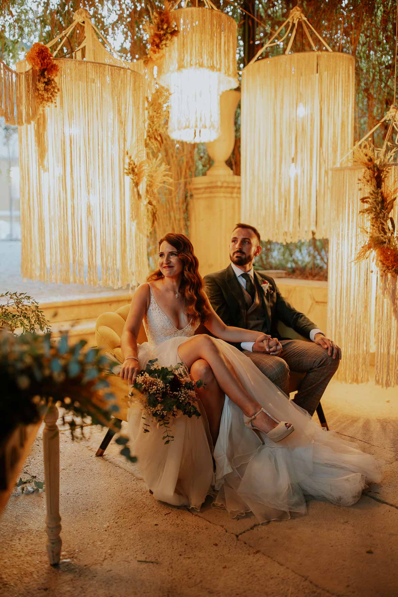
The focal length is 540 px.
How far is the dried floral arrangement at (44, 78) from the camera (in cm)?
259.6
